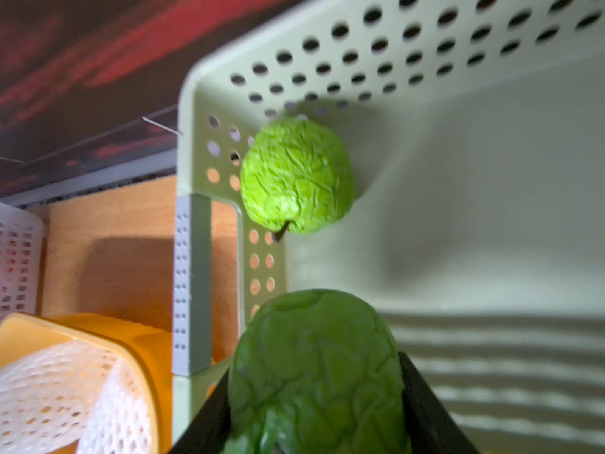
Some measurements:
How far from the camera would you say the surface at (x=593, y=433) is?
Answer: 11 cm
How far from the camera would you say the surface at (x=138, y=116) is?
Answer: 22 cm
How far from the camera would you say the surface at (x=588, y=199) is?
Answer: 12 cm
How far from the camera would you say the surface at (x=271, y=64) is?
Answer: 13 cm
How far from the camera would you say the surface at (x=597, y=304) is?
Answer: 11 cm
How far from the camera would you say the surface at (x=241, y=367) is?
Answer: 7 cm
